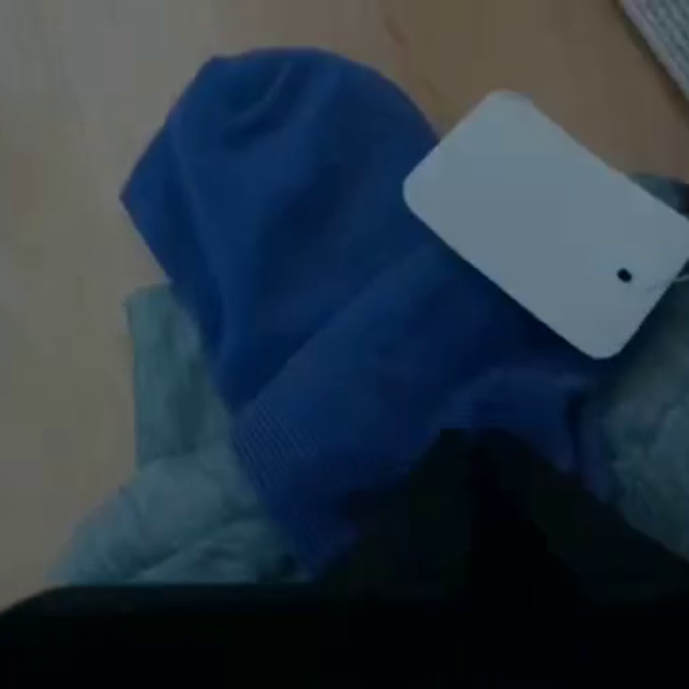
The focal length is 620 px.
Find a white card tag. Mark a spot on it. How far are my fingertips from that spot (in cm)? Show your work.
Where the fingertips would meet: pixel (471, 452), depth ≈ 10.9 cm
White card tag: pixel (555, 226), depth ≈ 11.8 cm
Ahead = object depth − fingertip depth = 11.8 − 10.9 = 0.9 cm
Right of the fingertips ≈ 1.7 cm
Down from the fingertips ≈ -4.1 cm
Straight-line distance = √(ahead² + right² + down²) = √(0.9² + 1.7² + (-4.1)²) = 4.5 cm
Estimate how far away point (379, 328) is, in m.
0.115
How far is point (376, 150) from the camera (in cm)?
13.3
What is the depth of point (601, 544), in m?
0.065
